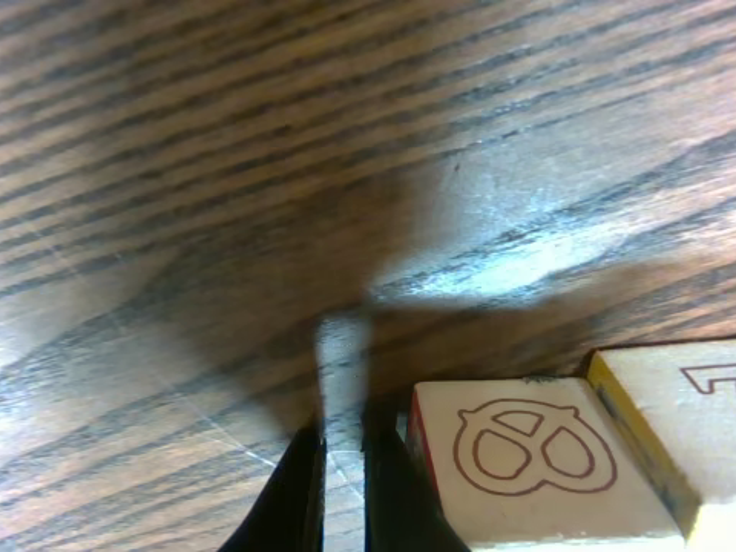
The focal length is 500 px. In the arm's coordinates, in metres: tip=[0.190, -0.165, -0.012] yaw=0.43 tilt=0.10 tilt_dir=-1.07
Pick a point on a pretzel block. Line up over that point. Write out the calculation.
Pretzel block: pixel (515, 443)
Spot straight below the gripper: (330, 446)
Error right in the image ≈ 0.028 m
Error up in the image ≈ 0.018 m
Image right, in the arm's axes = (cos(yaw), sin(yaw)) = (cos(0.43), sin(0.43)) = (0.909, 0.417)
Image up, in the arm's axes = (-sin(yaw), cos(yaw)) = (-0.417, 0.909)
Move = error right × image right + error up × image up = 0.028 × (0.909, 0.417) + 0.018 × (-0.417, 0.909) = (0.018, 0.028) m
Target = tip + move = (0.190, -0.165) + (0.018, 0.028) = (0.208, -0.137) m
Length of the move = √(0.018² + 0.028²) = 0.033 m
Already lined up (within 0.02 m)? 0.033 ≥ 0.02, so no
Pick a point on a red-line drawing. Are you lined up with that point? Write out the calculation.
Red-line drawing: pixel (557, 419)
Spot straight below the gripper: (330, 446)
Error right in the image ≈ 0.036 m
Error up in the image ≈ 0.019 m
Image right, in the arm's axes = (cos(yaw), sin(yaw)) = (cos(0.43), sin(0.43)) = (0.909, 0.417)
Image up, in the arm's axes = (-sin(yaw), cos(yaw)) = (-0.417, 0.909)
Move = error right × image right + error up × image up = 0.036 × (0.909, 0.417) + 0.019 × (-0.417, 0.909) = (0.025, 0.032) m
Target = tip + move = (0.190, -0.165) + (0.025, 0.032) = (0.215, -0.133) m
Length of the move = √(0.025² + 0.032²) = 0.041 m
Lined up (within 0.02 m)? 0.041 ≥ 0.02, so no
